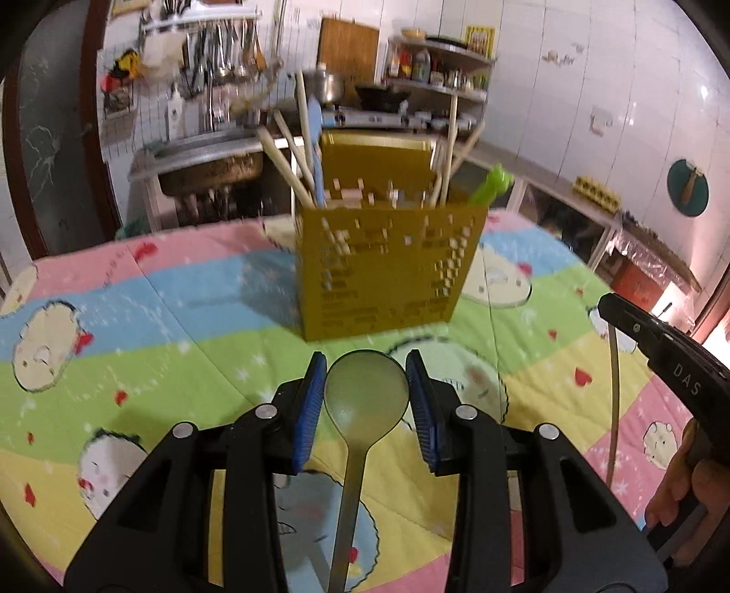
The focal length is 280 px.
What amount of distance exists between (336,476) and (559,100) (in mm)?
2099

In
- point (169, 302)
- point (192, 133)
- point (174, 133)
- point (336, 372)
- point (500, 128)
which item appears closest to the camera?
point (336, 372)

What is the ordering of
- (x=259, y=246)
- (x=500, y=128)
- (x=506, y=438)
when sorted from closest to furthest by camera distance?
1. (x=506, y=438)
2. (x=259, y=246)
3. (x=500, y=128)

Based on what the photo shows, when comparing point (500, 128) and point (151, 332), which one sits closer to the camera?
point (151, 332)

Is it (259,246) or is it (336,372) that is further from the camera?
(259,246)

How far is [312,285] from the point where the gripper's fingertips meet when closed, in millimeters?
97

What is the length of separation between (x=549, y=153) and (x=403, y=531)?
204.2 centimetres

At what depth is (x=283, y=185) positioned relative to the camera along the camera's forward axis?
1091 mm

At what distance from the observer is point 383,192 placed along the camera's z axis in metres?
0.257

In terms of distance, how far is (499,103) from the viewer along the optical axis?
1.493 metres

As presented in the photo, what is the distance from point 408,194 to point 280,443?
25.0cm

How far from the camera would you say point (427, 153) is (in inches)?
9.57

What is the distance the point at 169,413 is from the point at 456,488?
0.736ft

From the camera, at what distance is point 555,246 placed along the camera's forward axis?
16.90 inches

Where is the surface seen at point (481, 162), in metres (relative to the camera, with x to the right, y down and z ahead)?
(0.615, -0.677, 1.287)

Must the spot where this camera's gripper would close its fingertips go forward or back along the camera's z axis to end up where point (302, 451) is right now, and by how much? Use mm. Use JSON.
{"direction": "back", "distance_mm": 57}

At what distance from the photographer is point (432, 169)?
25.6 cm

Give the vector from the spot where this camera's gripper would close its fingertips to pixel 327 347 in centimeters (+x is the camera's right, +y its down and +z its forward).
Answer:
(-3.3, 1.6, 11.5)

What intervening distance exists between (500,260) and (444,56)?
1919 millimetres

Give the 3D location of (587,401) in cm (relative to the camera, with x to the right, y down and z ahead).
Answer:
(23.4, 11.7, 20.9)

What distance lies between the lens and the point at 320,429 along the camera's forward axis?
187 millimetres

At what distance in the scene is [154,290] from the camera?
257 mm

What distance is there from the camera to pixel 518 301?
12.45 inches

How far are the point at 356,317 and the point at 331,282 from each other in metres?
0.048

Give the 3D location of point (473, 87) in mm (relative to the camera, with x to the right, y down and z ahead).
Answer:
(762, -1420, 1484)

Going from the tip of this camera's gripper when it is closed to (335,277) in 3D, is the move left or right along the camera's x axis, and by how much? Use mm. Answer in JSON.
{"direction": "left", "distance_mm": 22}

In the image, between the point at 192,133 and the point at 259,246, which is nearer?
the point at 259,246
